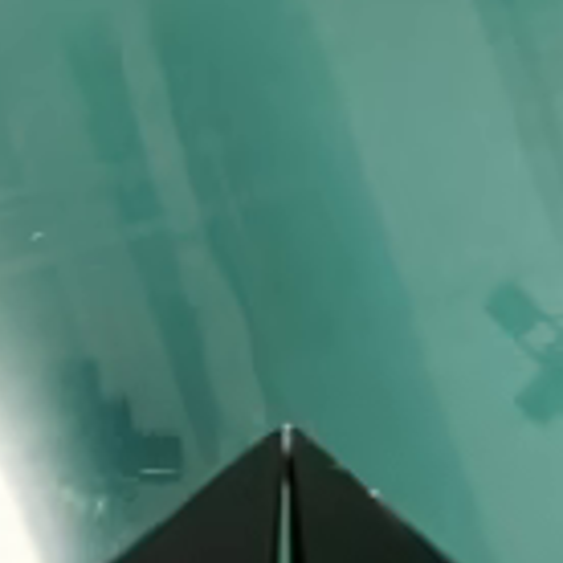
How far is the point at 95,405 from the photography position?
0.438 m

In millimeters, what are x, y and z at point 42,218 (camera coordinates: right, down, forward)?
(-107, -28, 443)

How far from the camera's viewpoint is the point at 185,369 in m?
0.446

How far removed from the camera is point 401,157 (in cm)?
46.7

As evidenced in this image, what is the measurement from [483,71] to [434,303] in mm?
114

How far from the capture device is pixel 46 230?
17.43 inches

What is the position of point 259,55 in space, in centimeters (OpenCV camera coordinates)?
(-1.0, -10.5, 45.9)

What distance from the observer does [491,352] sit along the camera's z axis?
46.7 cm

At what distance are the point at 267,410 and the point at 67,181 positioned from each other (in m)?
0.138

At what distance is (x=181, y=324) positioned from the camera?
0.447 m

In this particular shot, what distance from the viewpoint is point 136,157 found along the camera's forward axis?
0.451 m

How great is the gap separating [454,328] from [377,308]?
3.9cm

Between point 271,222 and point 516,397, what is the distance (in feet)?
0.473

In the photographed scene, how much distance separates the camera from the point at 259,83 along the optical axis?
0.458 meters

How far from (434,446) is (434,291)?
0.073 meters

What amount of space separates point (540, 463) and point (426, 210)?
13.4 centimetres

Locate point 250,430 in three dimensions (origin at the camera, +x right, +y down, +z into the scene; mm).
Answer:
(-14, 68, 446)

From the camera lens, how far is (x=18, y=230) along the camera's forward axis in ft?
1.447
